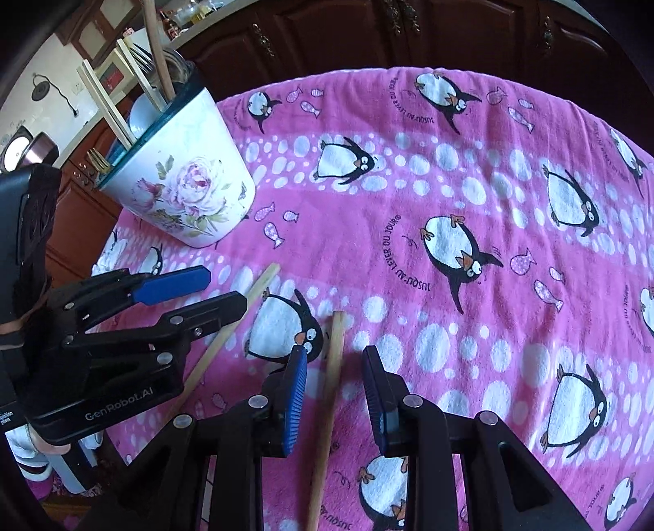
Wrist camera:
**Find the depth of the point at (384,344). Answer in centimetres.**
12.8 centimetres.

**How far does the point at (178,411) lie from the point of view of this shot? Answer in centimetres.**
14.6 centimetres.

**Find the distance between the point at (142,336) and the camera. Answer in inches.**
3.5 inches.

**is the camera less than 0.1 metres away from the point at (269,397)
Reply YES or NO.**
YES.

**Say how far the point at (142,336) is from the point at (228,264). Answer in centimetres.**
10.7 centimetres.

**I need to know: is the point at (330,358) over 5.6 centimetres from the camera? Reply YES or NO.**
YES.

